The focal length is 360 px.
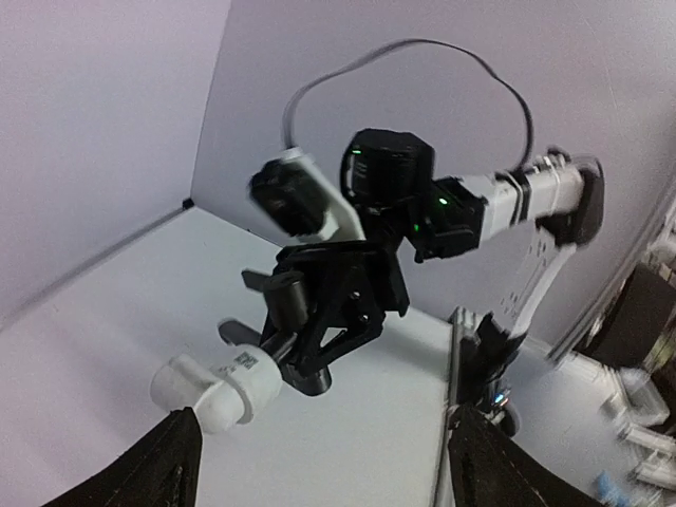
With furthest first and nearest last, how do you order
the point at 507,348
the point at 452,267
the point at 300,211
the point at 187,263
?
the point at 452,267
the point at 187,263
the point at 507,348
the point at 300,211

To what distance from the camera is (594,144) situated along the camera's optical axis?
56.4 cm

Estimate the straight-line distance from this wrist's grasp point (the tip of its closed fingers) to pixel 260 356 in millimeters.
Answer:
106

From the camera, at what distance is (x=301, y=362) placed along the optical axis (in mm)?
216

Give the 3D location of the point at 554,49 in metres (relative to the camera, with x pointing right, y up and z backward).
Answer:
(0.427, 0.376, -0.519)

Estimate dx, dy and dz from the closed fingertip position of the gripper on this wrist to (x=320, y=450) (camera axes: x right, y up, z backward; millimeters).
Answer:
(-12, -236, -361)

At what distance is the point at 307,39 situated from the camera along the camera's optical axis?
26.29 inches

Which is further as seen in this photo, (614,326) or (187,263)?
(614,326)

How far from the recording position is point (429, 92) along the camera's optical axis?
642 millimetres

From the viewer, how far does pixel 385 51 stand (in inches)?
24.92

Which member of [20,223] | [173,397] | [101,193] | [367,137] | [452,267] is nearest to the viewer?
[173,397]

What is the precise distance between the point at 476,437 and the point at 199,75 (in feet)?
2.768

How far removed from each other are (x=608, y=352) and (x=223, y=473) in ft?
4.916

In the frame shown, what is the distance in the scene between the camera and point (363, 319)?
253mm

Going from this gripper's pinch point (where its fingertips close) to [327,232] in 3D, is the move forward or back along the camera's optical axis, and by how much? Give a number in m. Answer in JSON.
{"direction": "forward", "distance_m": 0.156}

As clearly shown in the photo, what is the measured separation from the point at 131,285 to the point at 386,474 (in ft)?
1.764

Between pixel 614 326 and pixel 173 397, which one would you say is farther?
pixel 614 326

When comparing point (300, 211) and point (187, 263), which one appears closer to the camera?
point (300, 211)

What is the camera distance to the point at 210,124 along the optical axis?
824 mm

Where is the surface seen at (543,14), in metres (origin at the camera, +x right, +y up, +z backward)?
(0.405, 0.440, -0.497)

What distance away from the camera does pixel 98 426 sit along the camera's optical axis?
1.202 ft

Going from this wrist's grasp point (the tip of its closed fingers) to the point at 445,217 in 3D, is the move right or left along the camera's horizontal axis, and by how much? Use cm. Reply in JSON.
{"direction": "right", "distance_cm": 10.8}

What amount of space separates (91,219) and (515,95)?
86.0 cm

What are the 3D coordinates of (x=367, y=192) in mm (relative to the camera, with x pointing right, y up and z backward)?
(34, 48, -317)

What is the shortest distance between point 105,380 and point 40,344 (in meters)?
0.131

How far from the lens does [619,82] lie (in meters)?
0.493

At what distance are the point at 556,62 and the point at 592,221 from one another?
1.122 feet
